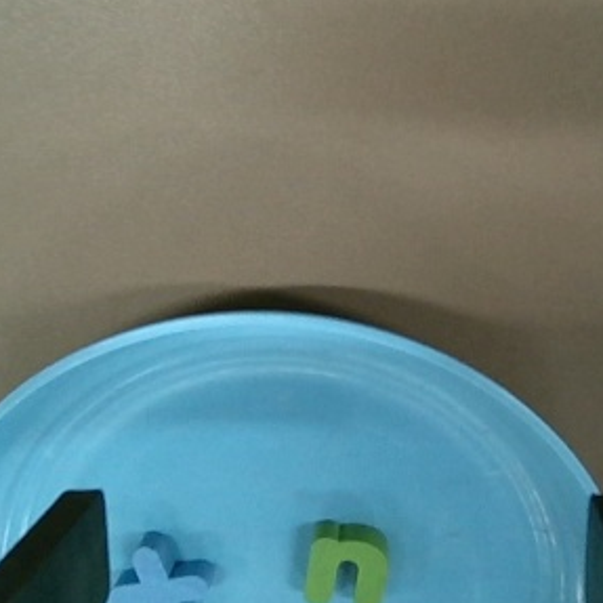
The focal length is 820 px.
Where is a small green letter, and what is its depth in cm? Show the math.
Position in the image: (341, 543)
Opposite edges: (310, 561), (387, 572)
Span in pixels = √((387 - 310)² + (572 - 561)²) = 78 px
Real span ≈ 2.2 cm
Distance from the camera = focal length × real span / span in pixels = 820 × 2.2 / 78 = 23.1 cm
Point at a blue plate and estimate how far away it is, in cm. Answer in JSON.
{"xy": [230, 431], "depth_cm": 23.1}
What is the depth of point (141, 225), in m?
0.221
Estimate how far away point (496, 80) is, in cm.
21.2
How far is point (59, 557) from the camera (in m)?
0.130
